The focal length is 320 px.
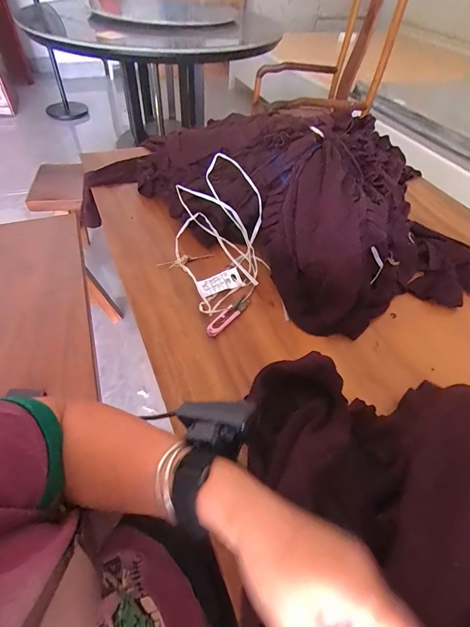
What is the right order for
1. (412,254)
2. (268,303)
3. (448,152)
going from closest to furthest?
(268,303) < (412,254) < (448,152)

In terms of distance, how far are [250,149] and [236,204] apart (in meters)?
0.105

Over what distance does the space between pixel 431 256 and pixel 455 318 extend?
0.124 meters

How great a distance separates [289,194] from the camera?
507mm

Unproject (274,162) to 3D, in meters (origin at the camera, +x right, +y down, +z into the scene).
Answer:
(0.067, -0.259, 0.554)

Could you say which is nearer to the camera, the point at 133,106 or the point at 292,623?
the point at 292,623

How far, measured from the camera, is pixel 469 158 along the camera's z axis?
4.329ft

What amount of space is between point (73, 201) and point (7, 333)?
533 mm

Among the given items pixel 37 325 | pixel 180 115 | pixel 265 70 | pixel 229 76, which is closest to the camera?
pixel 37 325

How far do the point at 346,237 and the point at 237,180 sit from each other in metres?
0.224

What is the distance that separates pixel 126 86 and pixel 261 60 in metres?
1.037

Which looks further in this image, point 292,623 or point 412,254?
point 412,254

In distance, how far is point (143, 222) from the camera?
2.104 feet

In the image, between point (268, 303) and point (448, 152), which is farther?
point (448, 152)

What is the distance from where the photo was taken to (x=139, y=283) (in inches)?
22.05

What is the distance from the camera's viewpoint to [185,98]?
6.635 ft

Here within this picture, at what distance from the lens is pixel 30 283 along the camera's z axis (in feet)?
2.876

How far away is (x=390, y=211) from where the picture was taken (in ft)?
1.709

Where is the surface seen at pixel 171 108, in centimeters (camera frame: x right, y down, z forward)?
(-43.8, -141.9, 223.6)

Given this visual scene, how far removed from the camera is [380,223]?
20.21 inches

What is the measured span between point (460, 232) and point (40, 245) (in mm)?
1000

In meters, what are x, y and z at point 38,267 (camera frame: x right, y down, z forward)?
(-0.520, -0.122, 0.859)

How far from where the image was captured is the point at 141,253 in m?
0.598
